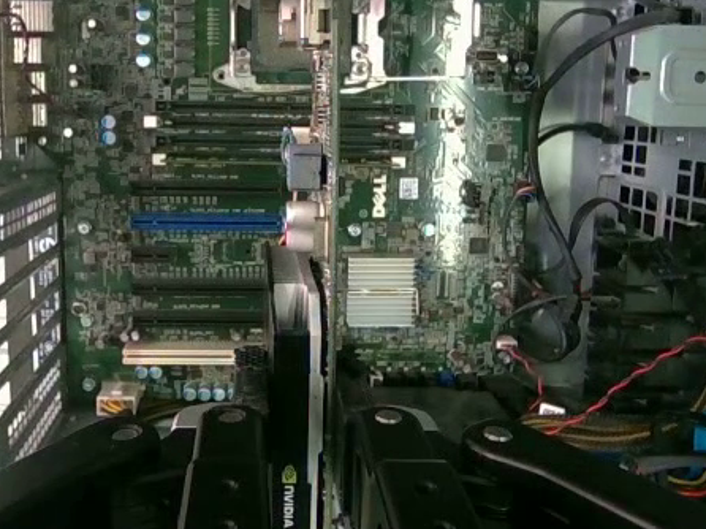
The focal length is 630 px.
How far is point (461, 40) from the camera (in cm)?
32.2
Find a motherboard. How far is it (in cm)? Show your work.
Position in the image: (174, 122)
Opposite edges: (32, 135), (523, 127)
Size in pixels = √((523 − 32)² + (135 − 127)²) = 491 px
Physical size ≈ 29.4 cm
Depth = focal length × physical size ÷ size in pixels = 630 × 29.4 ÷ 491 = 37.7 cm
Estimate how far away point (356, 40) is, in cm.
36.5
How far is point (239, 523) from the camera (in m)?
0.075
